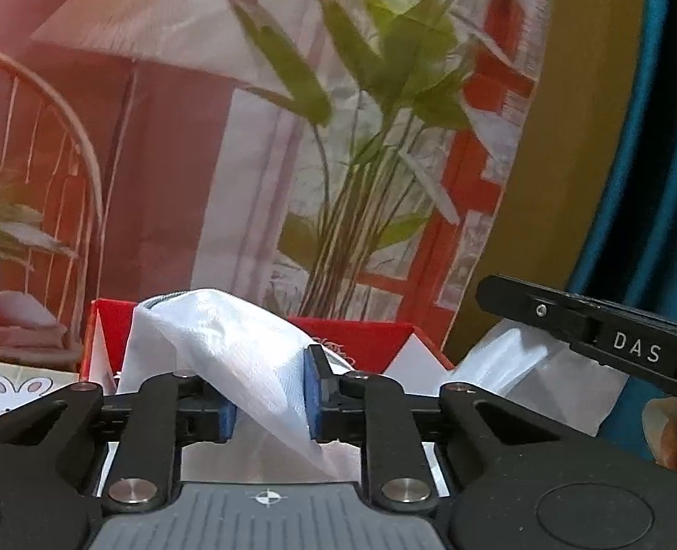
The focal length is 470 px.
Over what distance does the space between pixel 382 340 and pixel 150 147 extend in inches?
12.05

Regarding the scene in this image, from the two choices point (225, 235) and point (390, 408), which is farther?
point (225, 235)

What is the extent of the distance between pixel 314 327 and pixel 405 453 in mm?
336

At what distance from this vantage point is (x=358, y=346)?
1.437ft

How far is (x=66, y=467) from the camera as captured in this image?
6.4 cm

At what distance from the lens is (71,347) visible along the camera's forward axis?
0.501 metres

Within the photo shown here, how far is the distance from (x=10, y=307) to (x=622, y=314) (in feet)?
1.923

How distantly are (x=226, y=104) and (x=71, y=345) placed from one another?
1.138ft

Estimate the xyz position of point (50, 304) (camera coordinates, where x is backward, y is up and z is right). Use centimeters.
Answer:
(-47.1, -4.0, -33.6)

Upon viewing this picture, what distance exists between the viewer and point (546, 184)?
67.8 centimetres

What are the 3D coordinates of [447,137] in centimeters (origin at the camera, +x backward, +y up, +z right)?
(-55.0, 16.7, 14.0)

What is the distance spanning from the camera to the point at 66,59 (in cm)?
36.6

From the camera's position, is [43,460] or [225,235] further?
[225,235]

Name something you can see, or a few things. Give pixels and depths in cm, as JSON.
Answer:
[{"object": "printed backdrop", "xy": [153, 9], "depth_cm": 37.5}]

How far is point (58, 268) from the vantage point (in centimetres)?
45.7

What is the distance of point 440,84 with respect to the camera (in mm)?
514

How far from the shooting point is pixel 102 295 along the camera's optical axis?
0.495 metres

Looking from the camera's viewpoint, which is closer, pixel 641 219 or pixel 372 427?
pixel 372 427
